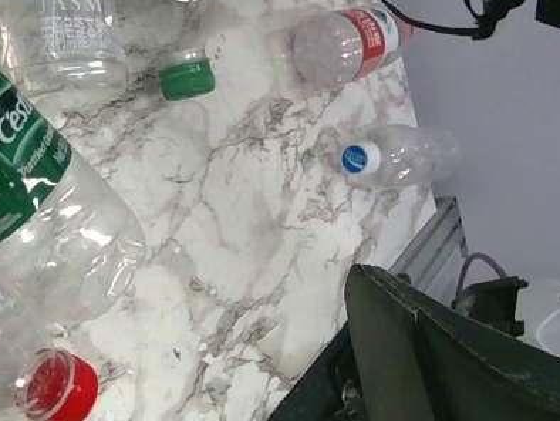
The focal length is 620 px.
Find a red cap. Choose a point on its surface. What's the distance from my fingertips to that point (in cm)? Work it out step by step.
Where the fingertips would meet: pixel (168, 278), depth ≈ 14.9 cm
Red cap: pixel (61, 388), depth ≈ 26.3 cm
Forward = object depth − fingertip depth = 26.3 − 14.9 = 11.4 cm
Right of the fingertips ≈ -5.1 cm
Down from the fingertips ≈ 6.2 cm
Straight-line distance = √(forward² + right² + down²) = √(11.4² + (-5.1)² + 6.2²) = 13.9 cm
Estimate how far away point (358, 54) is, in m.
0.502
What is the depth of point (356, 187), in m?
0.613
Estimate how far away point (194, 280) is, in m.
0.405
